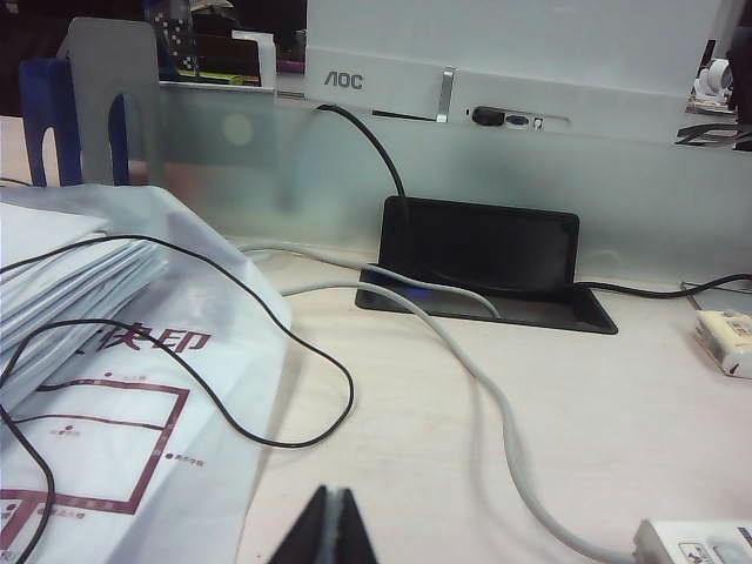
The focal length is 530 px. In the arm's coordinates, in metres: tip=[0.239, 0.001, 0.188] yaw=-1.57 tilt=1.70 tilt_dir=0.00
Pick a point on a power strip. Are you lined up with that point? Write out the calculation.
Power strip: pixel (662, 541)
Spot straight below the gripper: below the image
Error right in the image: about 0.151 m
Error up in the image: about 0.123 m
Image right, in the arm's axes = (cos(yaw), sin(yaw)) = (cos(-1.57), sin(-1.57)) = (0.001, -1.000)
Image up, in the arm's axes = (-sin(yaw), cos(yaw)) = (1.000, 0.001)
Move = error right * image right + error up * image up = 0.151 * (0.001, -1.000) + 0.123 * (1.000, 0.001) = (0.123, -0.151) m
New position = tip + move = (0.239, 0.001) + (0.123, -0.151) = (0.362, -0.150) m
Distance to move = sqrt(0.123^2 + (-0.151)^2) = 0.195 m
Lined up (within 0.02 m)? 0.195 >= 0.02, so no
